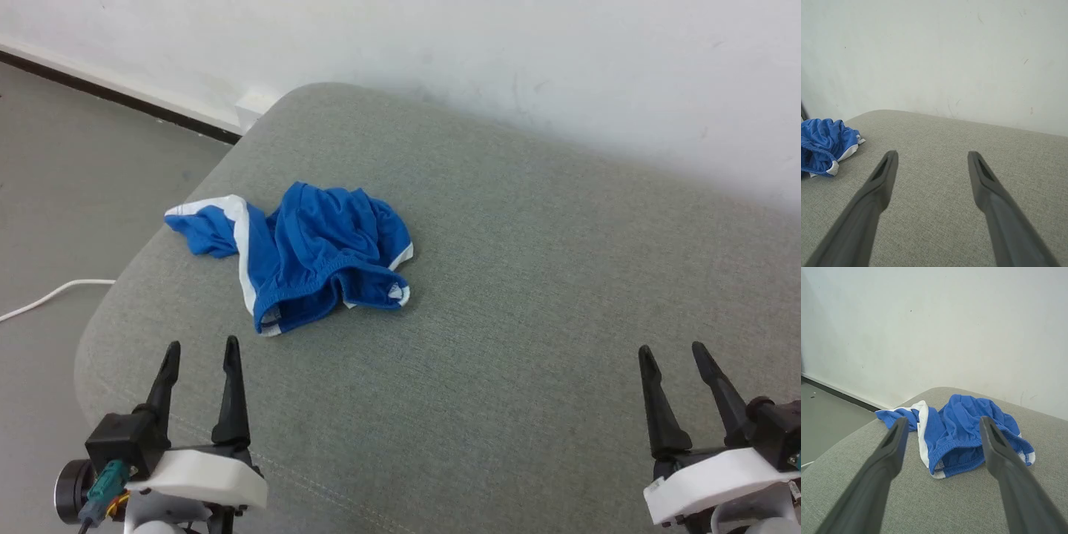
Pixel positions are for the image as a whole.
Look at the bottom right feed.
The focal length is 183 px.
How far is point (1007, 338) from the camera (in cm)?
63.2
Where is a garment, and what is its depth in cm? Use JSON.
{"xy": [959, 433], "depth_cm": 28.7}
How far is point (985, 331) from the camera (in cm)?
65.6
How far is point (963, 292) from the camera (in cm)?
64.4
